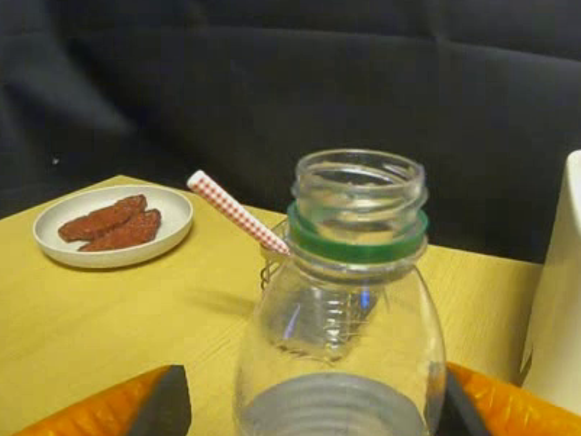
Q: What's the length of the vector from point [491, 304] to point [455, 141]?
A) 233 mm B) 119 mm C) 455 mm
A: A)
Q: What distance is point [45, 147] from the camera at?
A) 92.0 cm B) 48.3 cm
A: A)
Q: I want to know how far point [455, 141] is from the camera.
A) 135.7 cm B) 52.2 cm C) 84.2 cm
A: B)
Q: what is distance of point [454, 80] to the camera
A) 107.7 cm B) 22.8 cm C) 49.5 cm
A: C)
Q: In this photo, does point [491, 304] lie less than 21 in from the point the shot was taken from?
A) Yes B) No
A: A)
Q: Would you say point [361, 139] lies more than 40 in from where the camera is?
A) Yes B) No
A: B)
